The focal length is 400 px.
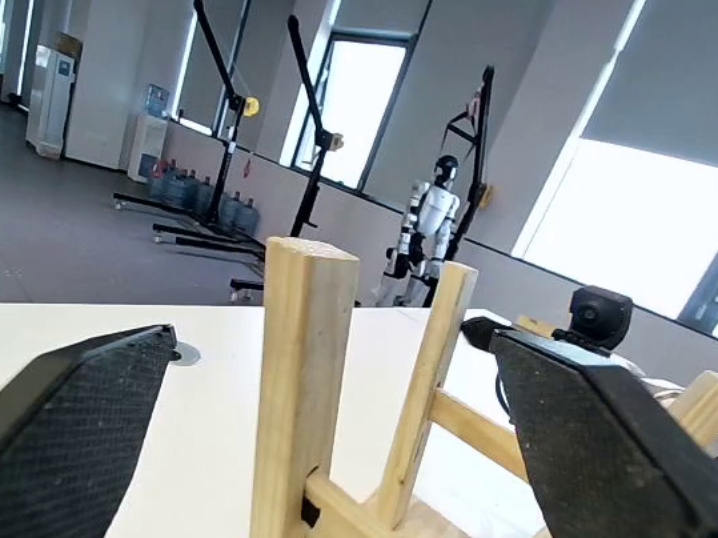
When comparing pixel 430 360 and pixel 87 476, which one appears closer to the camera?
pixel 87 476

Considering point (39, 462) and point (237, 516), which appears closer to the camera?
point (39, 462)

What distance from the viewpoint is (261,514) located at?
12.0 centimetres

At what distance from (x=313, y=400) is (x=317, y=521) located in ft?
0.128

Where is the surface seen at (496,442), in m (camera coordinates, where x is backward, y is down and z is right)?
(-0.195, 0.086, 0.068)

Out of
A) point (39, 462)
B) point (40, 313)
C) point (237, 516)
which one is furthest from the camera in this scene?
point (40, 313)

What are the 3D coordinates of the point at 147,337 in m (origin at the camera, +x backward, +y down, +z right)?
(-0.085, 0.015, -0.046)

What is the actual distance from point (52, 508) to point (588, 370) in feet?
0.278

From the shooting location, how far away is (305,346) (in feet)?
0.346

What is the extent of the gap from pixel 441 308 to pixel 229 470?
10.00 inches

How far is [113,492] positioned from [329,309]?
62 millimetres

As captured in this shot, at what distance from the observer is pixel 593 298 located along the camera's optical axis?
0.322m

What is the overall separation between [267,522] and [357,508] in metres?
0.029

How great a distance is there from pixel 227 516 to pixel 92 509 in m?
0.282

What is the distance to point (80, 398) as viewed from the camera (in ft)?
0.205

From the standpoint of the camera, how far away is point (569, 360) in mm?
71

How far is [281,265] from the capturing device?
0.337 feet

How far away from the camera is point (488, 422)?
202 mm

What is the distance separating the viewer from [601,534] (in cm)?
5.9

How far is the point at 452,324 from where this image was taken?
21.5 cm

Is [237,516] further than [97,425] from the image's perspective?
Yes

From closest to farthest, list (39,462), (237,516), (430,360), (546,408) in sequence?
(39,462), (546,408), (430,360), (237,516)

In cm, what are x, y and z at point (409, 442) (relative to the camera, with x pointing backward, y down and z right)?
(-23.6, 10.5, 3.0)
